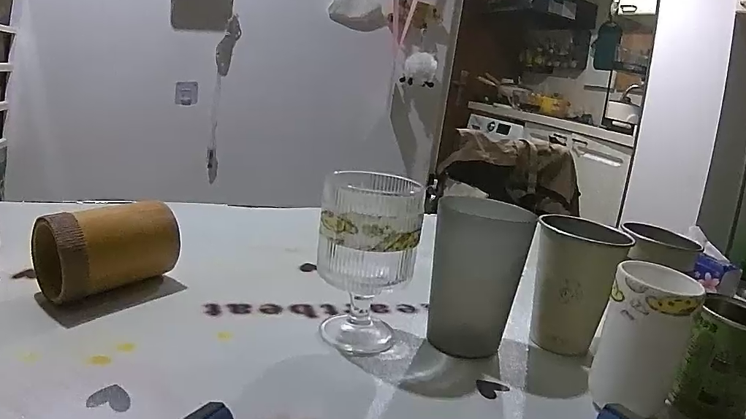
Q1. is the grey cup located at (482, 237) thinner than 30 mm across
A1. no

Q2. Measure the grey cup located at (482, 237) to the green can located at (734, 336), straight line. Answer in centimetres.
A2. 19.5

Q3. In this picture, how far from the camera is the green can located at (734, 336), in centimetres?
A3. 33.7

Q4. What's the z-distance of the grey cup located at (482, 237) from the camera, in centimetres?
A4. 37.8

